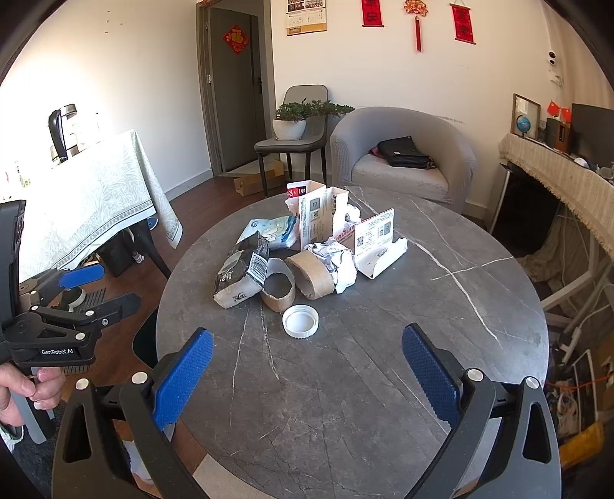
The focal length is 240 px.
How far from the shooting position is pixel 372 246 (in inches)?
10.35

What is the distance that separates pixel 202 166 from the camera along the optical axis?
2149 mm

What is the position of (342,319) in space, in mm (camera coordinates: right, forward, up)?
(32, 206, -55)

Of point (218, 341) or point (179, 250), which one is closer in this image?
point (218, 341)

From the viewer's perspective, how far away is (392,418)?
0.130m

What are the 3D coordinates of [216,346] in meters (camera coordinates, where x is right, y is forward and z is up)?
(-0.079, 0.185, -0.077)

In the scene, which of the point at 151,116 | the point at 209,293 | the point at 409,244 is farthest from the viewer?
the point at 151,116

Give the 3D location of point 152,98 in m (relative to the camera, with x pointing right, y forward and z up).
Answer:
(-1.321, 1.332, 1.368)

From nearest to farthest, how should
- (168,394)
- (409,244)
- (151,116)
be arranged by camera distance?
(168,394)
(409,244)
(151,116)

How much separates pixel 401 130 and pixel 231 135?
1.848 metres

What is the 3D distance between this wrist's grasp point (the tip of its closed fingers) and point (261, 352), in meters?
0.077

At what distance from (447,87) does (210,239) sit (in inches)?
65.06

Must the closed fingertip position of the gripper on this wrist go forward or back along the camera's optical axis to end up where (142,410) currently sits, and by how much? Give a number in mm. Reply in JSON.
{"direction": "back", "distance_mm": 84}

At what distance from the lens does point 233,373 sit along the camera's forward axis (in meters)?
0.166

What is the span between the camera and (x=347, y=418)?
0.442ft

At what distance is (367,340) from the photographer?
187 mm

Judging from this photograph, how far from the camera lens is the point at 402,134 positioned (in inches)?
49.35

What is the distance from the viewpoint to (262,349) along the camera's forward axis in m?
0.185

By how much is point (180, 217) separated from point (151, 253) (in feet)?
3.119

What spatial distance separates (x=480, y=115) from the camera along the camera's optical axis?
39.54 inches

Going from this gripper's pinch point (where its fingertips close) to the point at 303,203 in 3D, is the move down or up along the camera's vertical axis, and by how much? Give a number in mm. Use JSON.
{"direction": "up", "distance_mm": 96}

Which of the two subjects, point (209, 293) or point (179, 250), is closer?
point (209, 293)

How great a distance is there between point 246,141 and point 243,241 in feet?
8.918

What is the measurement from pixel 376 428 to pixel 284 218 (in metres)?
0.255

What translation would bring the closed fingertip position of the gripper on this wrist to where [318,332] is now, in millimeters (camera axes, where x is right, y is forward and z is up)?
(9, 68, -27)

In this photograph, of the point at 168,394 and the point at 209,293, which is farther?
the point at 209,293

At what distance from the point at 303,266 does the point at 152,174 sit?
26.13 inches
